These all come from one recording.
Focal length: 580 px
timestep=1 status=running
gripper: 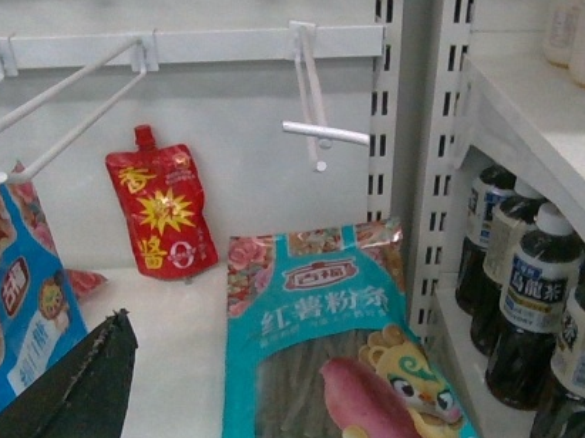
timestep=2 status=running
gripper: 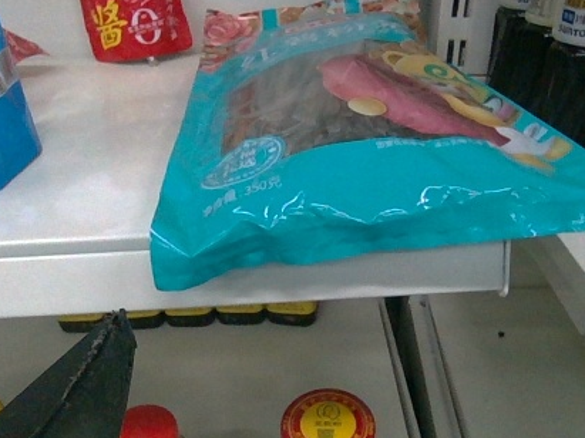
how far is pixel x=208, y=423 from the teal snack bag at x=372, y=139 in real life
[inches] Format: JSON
{"result_in": 15.6}

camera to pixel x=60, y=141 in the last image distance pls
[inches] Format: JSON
{"result_in": 15.1}

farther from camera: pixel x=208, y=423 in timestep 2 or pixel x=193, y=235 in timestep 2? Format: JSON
{"result": "pixel x=208, y=423 in timestep 2"}

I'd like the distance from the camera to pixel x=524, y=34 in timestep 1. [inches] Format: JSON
{"result_in": 22.1}

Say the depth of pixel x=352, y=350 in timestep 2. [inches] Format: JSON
{"result_in": 25.2}

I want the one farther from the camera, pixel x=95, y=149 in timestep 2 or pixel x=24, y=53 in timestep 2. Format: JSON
{"result": "pixel x=24, y=53 in timestep 2"}

